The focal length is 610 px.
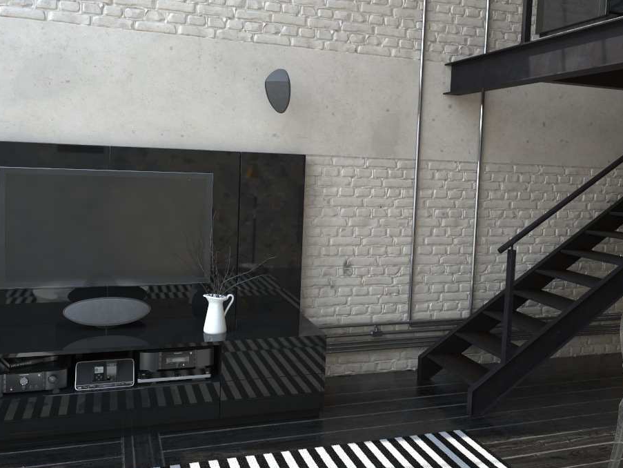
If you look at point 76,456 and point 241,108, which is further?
point 241,108

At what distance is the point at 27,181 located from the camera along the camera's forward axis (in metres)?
3.85

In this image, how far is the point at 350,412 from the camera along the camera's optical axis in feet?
13.7

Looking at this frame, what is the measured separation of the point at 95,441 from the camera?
3657 millimetres

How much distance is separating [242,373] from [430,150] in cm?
230

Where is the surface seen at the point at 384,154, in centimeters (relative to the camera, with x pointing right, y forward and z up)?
(57, 475, 62)

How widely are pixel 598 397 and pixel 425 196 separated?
6.52 feet

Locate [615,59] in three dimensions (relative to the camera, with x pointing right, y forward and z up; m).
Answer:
(1.65, 3.24, 0.94)

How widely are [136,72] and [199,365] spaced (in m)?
1.99

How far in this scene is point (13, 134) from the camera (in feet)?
12.9

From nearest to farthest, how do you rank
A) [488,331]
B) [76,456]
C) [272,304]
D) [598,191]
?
[76,456] < [272,304] < [488,331] < [598,191]

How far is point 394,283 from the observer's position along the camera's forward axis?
4919 mm

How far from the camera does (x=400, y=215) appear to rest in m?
4.86

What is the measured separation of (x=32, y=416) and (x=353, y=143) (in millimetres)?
2792

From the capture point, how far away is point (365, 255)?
189 inches

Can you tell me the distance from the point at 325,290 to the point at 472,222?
1.39 meters

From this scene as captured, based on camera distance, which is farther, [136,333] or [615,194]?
[615,194]

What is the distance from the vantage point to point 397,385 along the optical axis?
470 centimetres

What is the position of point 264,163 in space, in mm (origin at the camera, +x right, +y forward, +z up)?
(-336, 4368, 508)

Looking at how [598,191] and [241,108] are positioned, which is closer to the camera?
[241,108]

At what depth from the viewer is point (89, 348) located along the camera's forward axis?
11.8 feet

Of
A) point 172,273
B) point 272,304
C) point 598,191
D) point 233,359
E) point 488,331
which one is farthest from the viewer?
point 598,191

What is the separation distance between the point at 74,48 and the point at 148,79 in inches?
19.5
